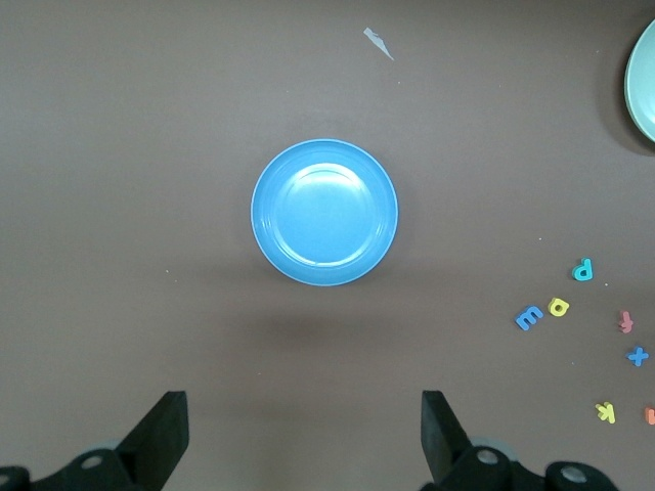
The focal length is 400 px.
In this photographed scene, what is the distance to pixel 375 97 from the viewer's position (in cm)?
53.3

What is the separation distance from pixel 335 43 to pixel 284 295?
351mm

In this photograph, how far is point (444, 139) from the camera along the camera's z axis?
0.543 meters

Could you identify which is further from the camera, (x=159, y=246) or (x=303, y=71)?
(x=159, y=246)

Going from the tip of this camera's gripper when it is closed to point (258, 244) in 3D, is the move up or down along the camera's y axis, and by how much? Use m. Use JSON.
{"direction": "up", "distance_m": 0.069}

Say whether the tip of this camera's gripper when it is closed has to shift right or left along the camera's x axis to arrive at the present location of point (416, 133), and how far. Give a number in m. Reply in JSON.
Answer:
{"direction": "right", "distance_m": 0.127}

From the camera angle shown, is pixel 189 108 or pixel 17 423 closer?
pixel 189 108

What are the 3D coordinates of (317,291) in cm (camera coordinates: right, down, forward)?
(-1.9, 5.9, 57.3)

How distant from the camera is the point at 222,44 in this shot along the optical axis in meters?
0.521

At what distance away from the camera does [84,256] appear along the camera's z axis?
0.562 meters

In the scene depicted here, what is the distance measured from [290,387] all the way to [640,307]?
534 mm

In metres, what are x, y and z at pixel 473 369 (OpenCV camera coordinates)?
(0.215, 0.181, 0.594)

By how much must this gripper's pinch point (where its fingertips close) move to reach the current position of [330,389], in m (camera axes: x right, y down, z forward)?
(0.009, 0.148, 0.432)

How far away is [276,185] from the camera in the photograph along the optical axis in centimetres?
53.9

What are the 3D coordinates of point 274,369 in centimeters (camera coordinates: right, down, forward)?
(-8.3, 17.9, 59.1)

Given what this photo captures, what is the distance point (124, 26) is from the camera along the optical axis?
517 millimetres

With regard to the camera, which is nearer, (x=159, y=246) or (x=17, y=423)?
(x=159, y=246)

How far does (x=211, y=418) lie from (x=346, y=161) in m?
0.434

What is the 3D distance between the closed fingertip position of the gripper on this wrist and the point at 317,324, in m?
0.419

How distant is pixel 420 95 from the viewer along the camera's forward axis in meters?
0.534

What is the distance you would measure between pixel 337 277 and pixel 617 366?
0.451m

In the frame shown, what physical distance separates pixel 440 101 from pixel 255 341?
0.427 meters

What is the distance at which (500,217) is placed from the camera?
560 millimetres

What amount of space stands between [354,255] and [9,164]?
1.615 feet

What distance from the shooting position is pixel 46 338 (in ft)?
1.904
